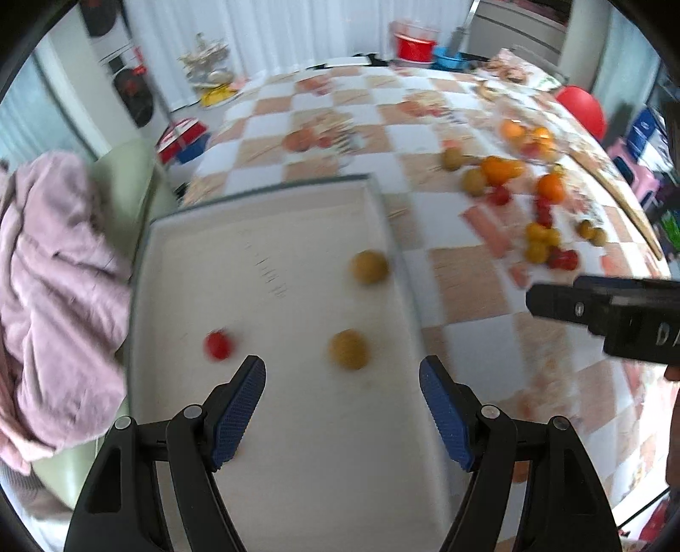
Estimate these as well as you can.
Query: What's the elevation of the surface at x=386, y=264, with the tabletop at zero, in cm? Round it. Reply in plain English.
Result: It's 2 cm up.
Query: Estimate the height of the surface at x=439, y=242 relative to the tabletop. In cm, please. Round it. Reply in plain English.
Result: It's 0 cm up.
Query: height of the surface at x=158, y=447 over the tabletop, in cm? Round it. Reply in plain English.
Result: It's 12 cm up.
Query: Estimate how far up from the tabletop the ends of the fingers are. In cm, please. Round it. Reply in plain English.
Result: The tips are 5 cm up.
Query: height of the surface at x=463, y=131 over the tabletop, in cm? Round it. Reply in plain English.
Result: It's 0 cm up.
